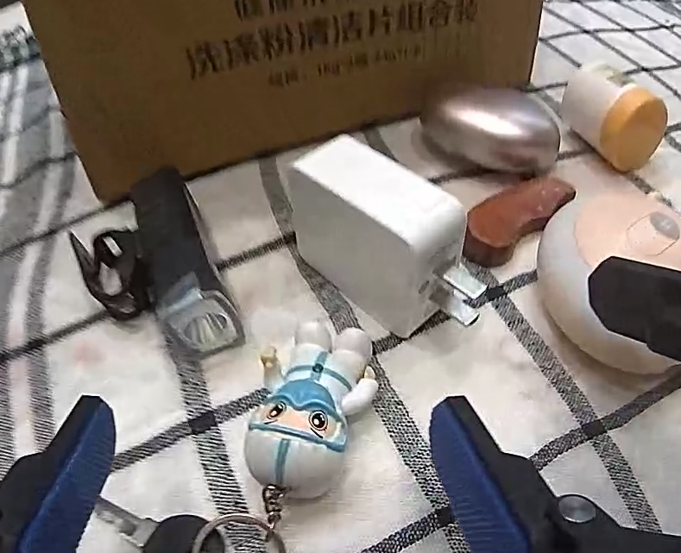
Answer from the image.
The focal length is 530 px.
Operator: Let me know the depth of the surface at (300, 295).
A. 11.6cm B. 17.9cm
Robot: B.
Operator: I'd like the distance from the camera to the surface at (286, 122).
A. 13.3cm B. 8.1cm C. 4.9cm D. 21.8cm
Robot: D.
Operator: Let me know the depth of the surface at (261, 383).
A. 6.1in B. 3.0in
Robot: A.
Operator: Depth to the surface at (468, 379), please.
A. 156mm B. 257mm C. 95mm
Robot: A.
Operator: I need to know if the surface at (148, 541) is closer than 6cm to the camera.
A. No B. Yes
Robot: A.
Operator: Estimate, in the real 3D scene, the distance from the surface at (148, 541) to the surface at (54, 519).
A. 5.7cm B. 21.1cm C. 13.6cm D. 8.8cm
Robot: A.
